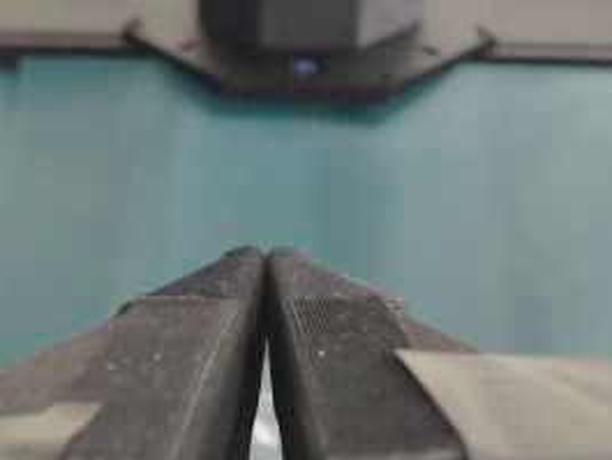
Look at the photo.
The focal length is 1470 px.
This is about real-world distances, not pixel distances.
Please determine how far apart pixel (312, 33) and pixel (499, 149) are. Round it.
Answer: Looks like 12 centimeters.
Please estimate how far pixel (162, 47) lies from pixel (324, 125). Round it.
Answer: I get 10 centimeters.
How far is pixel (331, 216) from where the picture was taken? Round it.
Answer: Looks like 63 centimeters.
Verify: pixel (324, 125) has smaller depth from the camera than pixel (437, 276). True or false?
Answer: false
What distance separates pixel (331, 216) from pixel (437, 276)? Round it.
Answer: Straight line: 6 centimeters.
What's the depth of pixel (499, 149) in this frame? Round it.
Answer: Somewhere near 68 centimeters.
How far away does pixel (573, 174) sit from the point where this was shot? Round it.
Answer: Depth: 67 centimeters.
